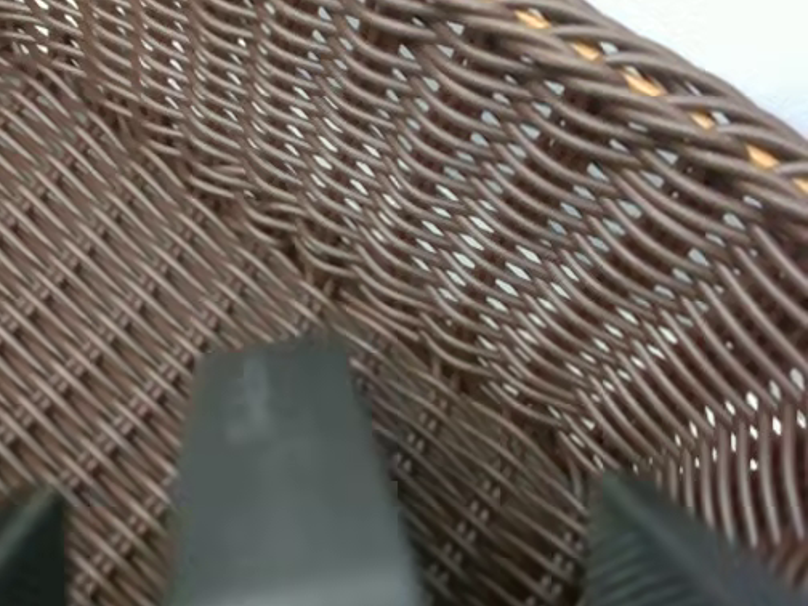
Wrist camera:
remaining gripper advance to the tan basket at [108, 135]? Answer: Around 16.4 cm forward.
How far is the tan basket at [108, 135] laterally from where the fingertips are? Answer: My estimate is 5.5 cm to the left.
